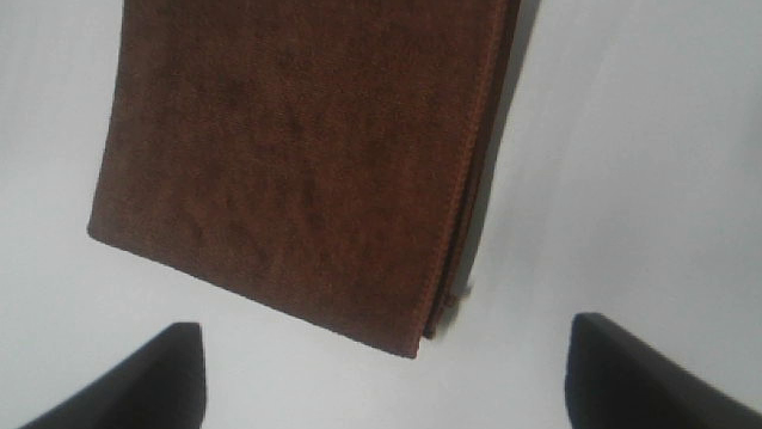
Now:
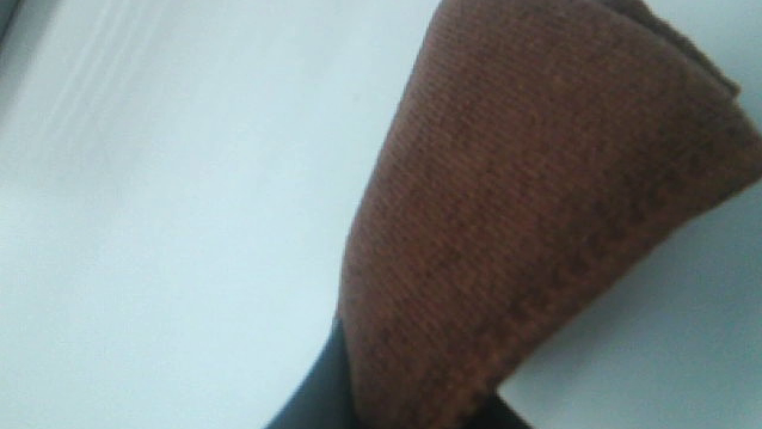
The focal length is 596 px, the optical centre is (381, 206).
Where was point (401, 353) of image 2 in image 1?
moved
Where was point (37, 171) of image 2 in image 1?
out of view
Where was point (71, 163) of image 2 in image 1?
out of view
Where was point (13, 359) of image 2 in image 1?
out of view
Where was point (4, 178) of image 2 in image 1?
out of view
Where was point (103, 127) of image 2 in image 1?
out of view
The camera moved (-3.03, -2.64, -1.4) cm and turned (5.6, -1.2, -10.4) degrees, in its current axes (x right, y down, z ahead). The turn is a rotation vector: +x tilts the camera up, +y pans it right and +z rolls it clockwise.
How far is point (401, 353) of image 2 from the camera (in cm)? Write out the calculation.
Same point in image 1: it moved, so can't triangulate
Depth ≈ 8.1 cm
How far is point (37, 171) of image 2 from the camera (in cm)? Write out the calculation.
Same point in image 1: out of view, so can't triangulate
Depth ≈ 36.5 cm
